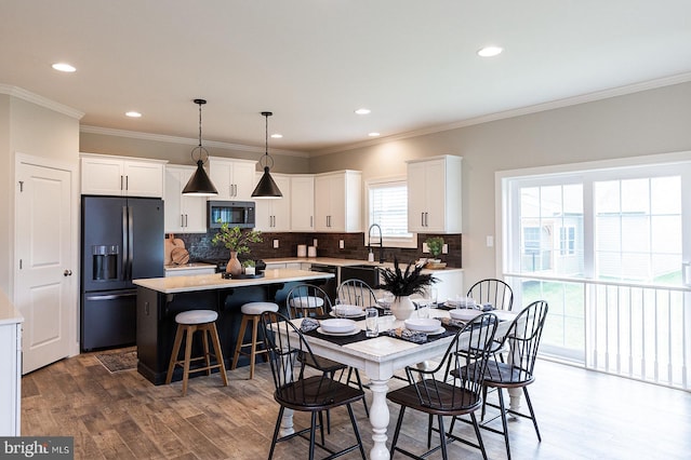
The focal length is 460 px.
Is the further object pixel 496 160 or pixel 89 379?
pixel 496 160

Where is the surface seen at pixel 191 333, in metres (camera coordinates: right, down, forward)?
(-1.31, 0.88, 3.92)

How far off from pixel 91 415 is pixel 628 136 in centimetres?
501

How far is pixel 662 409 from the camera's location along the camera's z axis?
348 centimetres

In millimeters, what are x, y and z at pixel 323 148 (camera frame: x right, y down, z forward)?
(-347, -1309, 7372)

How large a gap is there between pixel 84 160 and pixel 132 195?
25.1 inches

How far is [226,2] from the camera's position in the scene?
102 inches

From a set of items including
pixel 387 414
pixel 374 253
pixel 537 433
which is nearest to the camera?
pixel 387 414

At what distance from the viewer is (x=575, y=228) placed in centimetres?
465

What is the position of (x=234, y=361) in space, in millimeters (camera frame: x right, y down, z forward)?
(-1089, 1284, 4493)

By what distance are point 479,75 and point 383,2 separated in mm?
1522

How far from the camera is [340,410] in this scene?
11.3 ft

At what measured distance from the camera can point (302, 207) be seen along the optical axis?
7336 mm

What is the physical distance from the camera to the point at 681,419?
3302 mm

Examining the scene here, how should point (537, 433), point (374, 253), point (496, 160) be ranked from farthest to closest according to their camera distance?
1. point (374, 253)
2. point (496, 160)
3. point (537, 433)

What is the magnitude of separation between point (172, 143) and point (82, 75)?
258 centimetres

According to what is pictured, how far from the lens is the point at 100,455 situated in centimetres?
280

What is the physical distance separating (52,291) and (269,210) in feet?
10.4

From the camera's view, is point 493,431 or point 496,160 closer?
point 493,431

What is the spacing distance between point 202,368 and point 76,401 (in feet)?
3.25

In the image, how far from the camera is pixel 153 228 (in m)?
5.55

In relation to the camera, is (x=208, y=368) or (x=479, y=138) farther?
(x=479, y=138)

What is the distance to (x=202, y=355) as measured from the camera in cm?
441
